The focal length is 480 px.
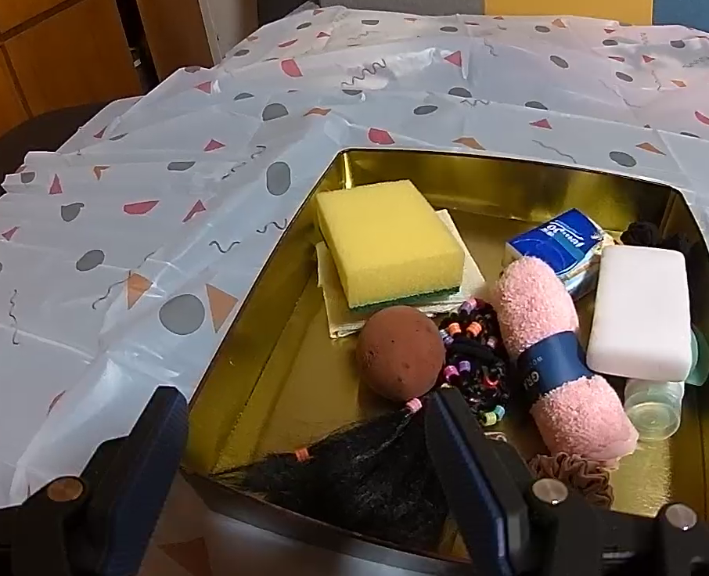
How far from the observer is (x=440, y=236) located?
0.925 feet

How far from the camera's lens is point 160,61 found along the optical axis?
1153mm

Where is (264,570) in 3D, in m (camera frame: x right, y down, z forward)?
(-0.041, 0.139, 0.204)

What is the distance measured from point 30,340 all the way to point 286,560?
0.271 metres

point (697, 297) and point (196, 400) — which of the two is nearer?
point (196, 400)

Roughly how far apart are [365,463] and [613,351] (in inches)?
5.33

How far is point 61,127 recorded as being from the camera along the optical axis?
650 millimetres

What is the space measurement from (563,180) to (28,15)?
1.025m

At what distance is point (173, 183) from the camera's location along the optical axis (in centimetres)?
45.1

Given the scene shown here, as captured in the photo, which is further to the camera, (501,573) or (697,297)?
(697,297)

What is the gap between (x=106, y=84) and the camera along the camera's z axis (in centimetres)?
99.6

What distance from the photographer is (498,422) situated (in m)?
0.240

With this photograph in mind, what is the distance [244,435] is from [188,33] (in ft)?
4.609

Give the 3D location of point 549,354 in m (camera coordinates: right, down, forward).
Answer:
(0.100, 0.035, 0.231)

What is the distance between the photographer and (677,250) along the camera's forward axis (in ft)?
0.909

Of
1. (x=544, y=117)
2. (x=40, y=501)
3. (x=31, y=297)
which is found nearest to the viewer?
(x=40, y=501)

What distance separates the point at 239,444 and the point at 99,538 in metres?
0.194

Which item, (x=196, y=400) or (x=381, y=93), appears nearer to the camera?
(x=196, y=400)

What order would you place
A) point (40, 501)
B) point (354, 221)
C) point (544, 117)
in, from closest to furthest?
point (40, 501) < point (354, 221) < point (544, 117)

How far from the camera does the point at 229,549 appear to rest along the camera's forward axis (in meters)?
0.212

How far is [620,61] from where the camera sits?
2.231 feet

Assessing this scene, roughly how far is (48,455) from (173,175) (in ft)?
1.020

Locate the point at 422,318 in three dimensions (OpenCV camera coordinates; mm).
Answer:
(37, 16, 258)
